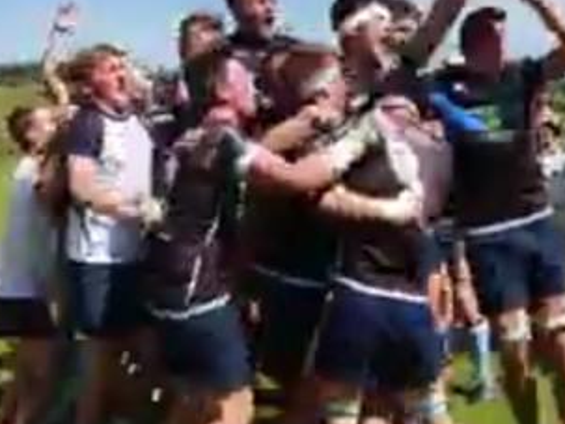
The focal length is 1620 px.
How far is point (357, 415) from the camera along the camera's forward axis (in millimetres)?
6525

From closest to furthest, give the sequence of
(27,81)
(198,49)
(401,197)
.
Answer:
1. (401,197)
2. (198,49)
3. (27,81)

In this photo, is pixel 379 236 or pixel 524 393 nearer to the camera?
pixel 379 236

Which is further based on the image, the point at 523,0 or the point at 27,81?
the point at 27,81

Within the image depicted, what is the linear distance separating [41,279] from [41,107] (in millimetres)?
1132

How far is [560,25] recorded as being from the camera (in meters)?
7.05

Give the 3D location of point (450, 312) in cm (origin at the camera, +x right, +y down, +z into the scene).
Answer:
(92, 55, 887)

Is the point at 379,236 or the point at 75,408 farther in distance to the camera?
the point at 75,408

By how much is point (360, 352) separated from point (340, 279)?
0.30 m

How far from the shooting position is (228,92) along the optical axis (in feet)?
21.6

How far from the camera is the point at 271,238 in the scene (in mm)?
7039

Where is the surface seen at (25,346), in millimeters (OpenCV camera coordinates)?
(-1242, 648, 7857)

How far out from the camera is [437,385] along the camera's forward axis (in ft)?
21.8

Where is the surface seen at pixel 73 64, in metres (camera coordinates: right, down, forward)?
(-0.97, -0.68, 7.54)

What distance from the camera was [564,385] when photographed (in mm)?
7410

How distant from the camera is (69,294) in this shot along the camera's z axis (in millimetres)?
7554

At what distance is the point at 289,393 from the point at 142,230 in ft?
3.25

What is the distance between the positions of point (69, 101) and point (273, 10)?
126 centimetres

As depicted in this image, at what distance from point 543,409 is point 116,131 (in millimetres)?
3153

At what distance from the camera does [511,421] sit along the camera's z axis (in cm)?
905

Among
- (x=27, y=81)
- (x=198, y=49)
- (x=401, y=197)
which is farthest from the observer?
(x=27, y=81)

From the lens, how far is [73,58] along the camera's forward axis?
757 centimetres

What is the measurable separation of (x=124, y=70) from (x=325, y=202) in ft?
5.21
